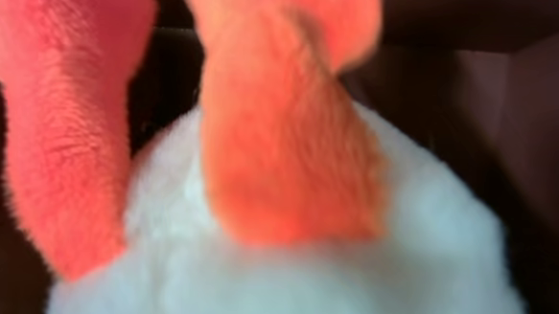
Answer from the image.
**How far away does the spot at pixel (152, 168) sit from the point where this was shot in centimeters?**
6.0 cm

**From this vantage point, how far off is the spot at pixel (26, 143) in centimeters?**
5.6 cm

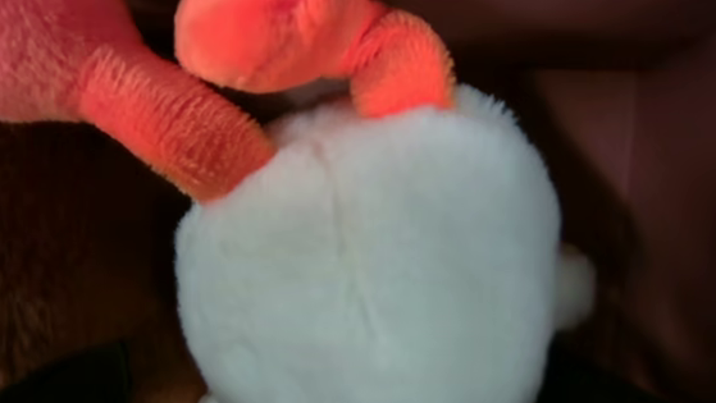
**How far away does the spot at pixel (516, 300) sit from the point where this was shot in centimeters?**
6.9 cm

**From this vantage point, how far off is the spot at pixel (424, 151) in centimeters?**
6.6 cm

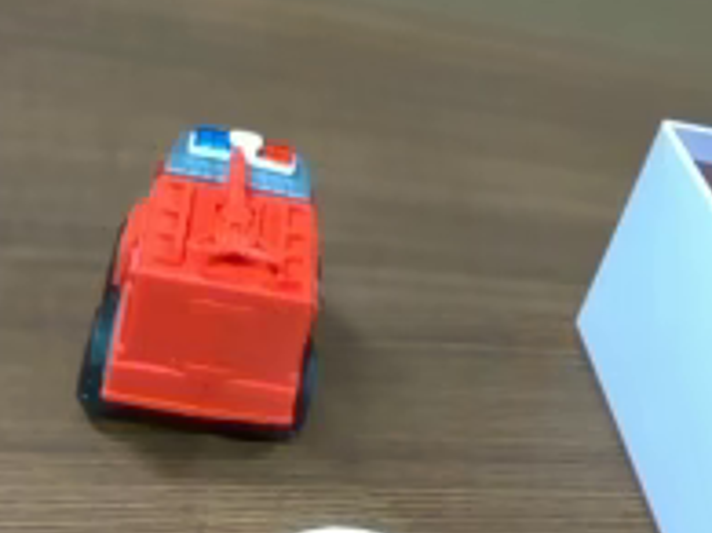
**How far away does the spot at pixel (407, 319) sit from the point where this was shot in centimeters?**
42.6 cm

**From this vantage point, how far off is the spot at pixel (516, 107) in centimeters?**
58.9 cm

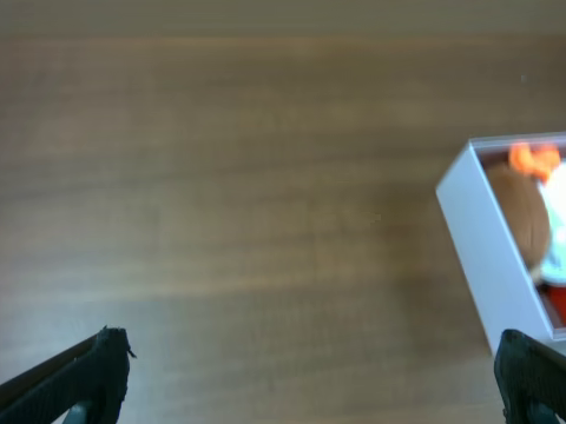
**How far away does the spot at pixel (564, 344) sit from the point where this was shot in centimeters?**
35.9 cm

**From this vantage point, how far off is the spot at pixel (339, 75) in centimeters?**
52.8 cm

